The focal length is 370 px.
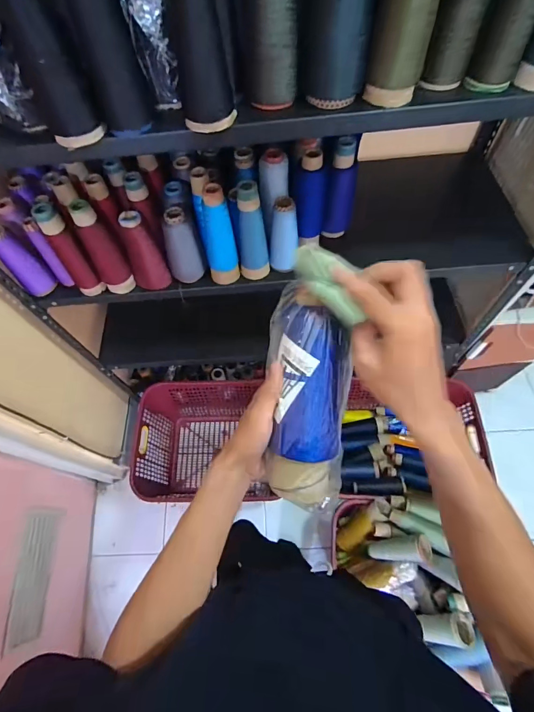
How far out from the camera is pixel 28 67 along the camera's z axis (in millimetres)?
433

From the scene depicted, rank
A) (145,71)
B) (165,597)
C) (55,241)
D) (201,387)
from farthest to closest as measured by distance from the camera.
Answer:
1. (201,387)
2. (55,241)
3. (145,71)
4. (165,597)

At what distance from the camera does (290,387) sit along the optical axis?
1.270ft

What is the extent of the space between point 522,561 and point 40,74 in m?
0.760

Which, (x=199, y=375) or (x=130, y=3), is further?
(x=199, y=375)

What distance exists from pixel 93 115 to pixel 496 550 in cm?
68.7

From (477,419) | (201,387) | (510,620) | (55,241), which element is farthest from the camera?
(201,387)

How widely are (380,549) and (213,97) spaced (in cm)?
113.1

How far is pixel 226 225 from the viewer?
70.5 centimetres

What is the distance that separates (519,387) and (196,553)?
1735 mm

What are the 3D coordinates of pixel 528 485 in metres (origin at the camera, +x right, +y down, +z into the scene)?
(1.097, 0.538, 1.628)

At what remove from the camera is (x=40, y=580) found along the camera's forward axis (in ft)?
3.437

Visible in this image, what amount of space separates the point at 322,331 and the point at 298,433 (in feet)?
0.359

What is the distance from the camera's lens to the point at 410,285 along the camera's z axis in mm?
328

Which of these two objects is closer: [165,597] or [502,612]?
[502,612]

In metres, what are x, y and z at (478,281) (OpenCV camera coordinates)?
(0.626, -0.229, 1.115)

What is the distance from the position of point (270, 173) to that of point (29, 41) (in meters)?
0.412

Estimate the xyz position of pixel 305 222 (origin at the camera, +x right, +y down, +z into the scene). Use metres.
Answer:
(0.080, -0.295, 0.791)

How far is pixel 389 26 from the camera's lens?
44.2 centimetres

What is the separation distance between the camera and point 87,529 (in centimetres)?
134.2

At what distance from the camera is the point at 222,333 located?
58.30 inches

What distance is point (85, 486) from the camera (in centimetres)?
134.5
